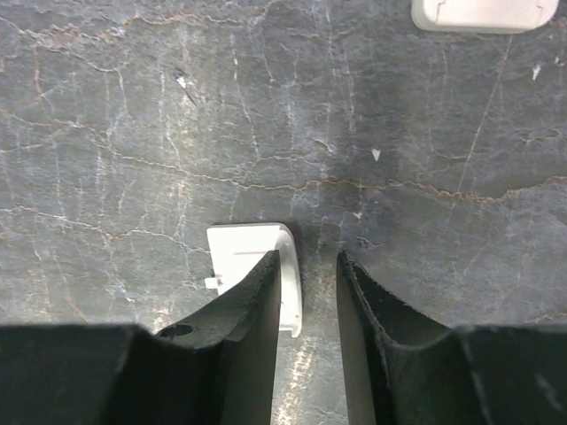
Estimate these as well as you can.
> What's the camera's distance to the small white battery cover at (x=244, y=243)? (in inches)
Approximately 6.0 inches
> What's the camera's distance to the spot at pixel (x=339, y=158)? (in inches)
Approximately 5.4 inches
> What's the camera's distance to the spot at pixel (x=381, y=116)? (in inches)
Approximately 5.1 inches
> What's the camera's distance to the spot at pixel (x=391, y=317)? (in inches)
Approximately 3.2 inches
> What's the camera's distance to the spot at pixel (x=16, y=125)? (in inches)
Approximately 5.9 inches
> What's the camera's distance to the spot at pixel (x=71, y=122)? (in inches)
Approximately 5.7 inches
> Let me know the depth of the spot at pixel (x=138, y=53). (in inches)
Approximately 5.3 inches
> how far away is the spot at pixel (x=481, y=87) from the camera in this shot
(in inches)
Approximately 4.8 inches
